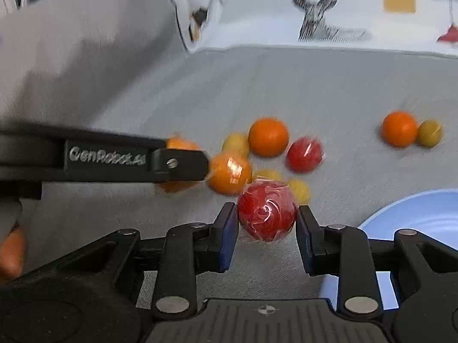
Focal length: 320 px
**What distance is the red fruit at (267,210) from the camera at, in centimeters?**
~13.6 cm

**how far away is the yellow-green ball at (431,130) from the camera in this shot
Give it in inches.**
~11.3 in

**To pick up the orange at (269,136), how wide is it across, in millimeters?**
~38 mm

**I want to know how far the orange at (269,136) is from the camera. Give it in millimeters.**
~296 mm

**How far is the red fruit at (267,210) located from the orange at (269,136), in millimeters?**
~163 mm

